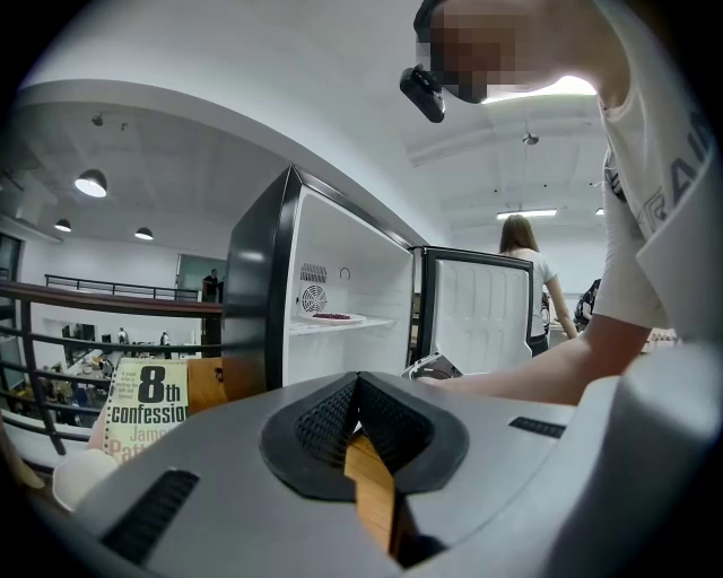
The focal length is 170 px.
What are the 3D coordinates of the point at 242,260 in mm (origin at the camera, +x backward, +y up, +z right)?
(-265, 51, -201)

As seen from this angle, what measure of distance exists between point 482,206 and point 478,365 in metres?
4.41

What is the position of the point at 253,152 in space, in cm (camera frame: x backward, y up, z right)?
(-186.1, 198.9, -150.7)

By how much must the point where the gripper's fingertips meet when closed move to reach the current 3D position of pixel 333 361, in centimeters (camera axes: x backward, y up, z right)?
(-42.4, -18.7, -8.5)

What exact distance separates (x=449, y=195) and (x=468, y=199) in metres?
0.48

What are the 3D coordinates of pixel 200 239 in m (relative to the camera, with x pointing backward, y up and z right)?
(-3.442, 1.293, -4.095)

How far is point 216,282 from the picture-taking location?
13.495 ft

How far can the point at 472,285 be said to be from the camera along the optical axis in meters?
0.45

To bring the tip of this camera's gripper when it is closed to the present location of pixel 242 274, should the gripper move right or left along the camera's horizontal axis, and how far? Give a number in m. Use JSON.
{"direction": "left", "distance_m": 0.201}

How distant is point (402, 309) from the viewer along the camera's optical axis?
0.48 m

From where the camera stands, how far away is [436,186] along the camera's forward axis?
3022mm

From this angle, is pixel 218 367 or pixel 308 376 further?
pixel 218 367

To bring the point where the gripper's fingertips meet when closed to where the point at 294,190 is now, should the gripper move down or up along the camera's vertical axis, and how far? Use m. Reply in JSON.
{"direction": "up", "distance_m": 0.178}

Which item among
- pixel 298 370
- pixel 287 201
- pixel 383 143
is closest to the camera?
pixel 287 201

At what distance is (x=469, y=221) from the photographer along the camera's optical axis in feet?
13.01

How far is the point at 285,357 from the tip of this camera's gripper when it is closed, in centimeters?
12.7

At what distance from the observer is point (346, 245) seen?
1.361ft

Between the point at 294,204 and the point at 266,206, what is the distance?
0.202 ft

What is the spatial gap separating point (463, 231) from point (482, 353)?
4907 mm

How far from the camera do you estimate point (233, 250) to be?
0.34 meters

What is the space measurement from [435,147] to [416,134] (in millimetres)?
359

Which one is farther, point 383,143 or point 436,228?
point 436,228

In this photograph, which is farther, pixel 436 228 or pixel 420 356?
pixel 436 228

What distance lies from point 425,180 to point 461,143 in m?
1.03

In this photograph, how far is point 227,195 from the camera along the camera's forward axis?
9.122 ft

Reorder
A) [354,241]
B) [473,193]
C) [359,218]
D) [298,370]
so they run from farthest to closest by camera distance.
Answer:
1. [473,193]
2. [298,370]
3. [354,241]
4. [359,218]

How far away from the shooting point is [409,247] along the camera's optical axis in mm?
468
